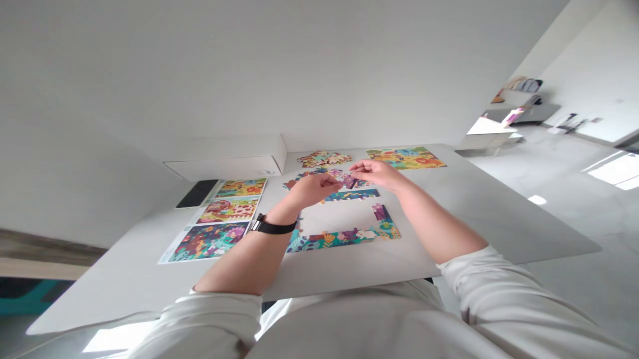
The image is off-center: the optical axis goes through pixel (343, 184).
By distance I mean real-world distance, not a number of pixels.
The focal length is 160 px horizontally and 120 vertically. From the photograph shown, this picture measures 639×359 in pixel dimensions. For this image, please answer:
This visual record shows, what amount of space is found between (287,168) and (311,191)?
422 millimetres

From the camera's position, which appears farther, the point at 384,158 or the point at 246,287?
the point at 384,158

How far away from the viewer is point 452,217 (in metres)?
0.317

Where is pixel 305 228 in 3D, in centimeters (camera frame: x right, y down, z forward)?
(-10.8, 16.6, 44.9)

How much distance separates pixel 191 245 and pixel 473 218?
2.762 feet

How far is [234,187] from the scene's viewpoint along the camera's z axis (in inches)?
23.20

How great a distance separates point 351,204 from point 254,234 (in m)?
0.304

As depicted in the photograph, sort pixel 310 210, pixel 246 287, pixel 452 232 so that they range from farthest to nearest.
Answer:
pixel 310 210, pixel 452 232, pixel 246 287

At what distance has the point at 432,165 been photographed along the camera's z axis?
2.282 ft

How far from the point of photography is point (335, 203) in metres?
0.519

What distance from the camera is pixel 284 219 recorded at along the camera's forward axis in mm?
293

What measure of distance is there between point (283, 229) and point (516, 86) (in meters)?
4.025

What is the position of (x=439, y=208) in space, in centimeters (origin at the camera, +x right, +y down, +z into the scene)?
(19.7, 6.7, 32.4)

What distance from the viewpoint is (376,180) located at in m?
0.358

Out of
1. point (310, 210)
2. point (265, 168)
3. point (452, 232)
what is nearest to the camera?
point (452, 232)

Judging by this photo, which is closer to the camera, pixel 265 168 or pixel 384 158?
pixel 265 168

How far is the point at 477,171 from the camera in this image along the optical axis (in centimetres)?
65.4

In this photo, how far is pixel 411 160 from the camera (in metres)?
0.729

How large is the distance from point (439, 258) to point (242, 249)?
386mm

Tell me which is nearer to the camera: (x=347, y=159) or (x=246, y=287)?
(x=246, y=287)

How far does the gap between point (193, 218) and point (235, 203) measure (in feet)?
0.416

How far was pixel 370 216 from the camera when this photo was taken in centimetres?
47.7

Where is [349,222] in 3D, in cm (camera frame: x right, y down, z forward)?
(1.9, 14.9, 45.9)
